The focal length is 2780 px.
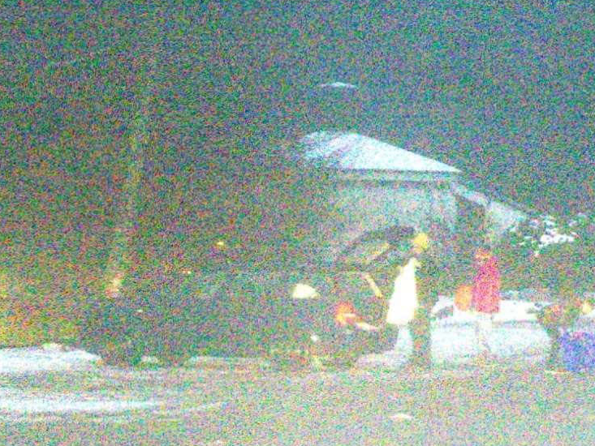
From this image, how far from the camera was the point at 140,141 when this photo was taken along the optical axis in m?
41.4

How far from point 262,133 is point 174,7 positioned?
7405 millimetres

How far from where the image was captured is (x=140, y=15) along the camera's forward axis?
35709 millimetres

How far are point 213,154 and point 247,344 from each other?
6.01 meters

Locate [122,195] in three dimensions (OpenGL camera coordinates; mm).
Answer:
(-2660, 415, -42483)

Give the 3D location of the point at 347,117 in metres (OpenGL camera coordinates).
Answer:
(0.83, 1.73, -45.85)

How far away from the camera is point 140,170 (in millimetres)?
41962

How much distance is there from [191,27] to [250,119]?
7.22 feet

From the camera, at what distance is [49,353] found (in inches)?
1562

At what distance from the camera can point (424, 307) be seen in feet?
118

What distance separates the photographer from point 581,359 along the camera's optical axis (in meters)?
35.3

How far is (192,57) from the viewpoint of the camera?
1640 inches

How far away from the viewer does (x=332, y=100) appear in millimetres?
45236

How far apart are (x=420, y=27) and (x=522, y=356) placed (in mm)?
6259

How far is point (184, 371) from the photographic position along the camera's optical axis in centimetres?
3592

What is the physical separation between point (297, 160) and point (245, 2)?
8.40ft

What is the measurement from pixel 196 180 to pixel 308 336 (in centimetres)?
683

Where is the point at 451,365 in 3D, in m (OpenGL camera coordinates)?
(2.02, -1.85, -36.30)
